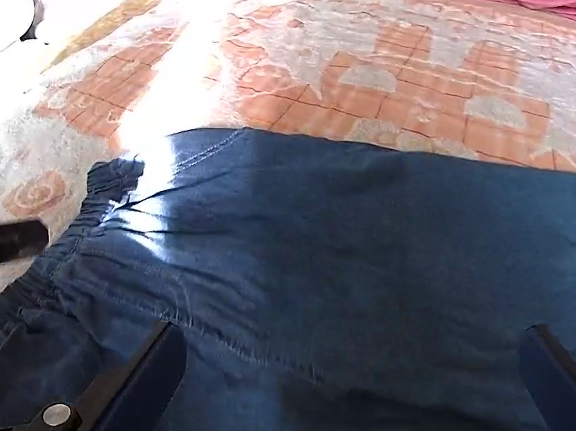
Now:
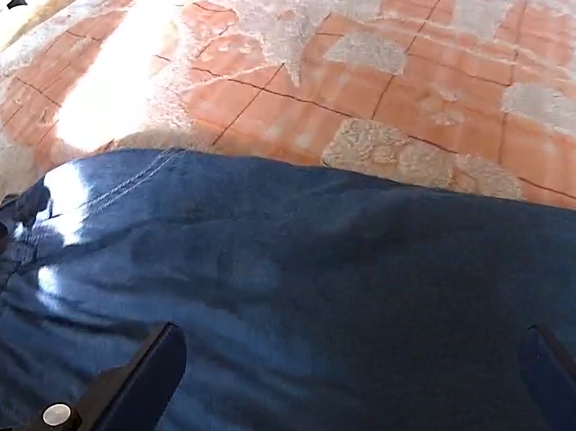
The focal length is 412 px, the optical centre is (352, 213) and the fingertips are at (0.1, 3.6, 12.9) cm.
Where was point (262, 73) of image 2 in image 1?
[294, 90]
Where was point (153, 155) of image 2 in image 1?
[230, 132]
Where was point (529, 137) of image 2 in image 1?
[484, 128]
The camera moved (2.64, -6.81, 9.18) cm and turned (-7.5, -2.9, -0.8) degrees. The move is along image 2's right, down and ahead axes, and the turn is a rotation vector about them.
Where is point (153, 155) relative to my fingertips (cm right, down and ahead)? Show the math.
In image 1: (230, 132)
Lens distortion: too large to triangulate
Depth ≈ 18.6 cm
Right of the camera ≈ -9.9 cm
Down from the camera ≈ -2.9 cm
Offset = (right, down, depth) - fingertips = (-9.9, -2.9, 18.6) - (0.1, 3.6, 12.9) = (-10.0, -6.5, 5.7) cm
Between the fingers? no
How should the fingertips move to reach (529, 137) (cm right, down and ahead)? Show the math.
In image 1: (484, 128)
Lens distortion: noticeable, but triangulation still works here
Corrected for the turn = (484, 128) rotated by (7.5, 2.9, 0.8) degrees = (514, 70)
Disparity in y = 70 - 137 = -67 px
Pixels from centre = 70 - 213 = -143 px
Depth = (focal length * move down - pixels from centre * move ahead) / disparity = (412 * (-6.81) - (-143) * 9.18) / (-67) = (-2805.72 - (-1312.74)) / (-67) = -1492.98 / (-67) = 22.3 cm
Right of the camera ≈ 10.4 cm
Down from the camera ≈ -4.5 cm
Offset = (right, down, depth) - fingertips = (10.4, -4.5, 22.3) - (0.1, 3.6, 12.9) = (10.3, -8.1, 9.4) cm
Between the fingers? no
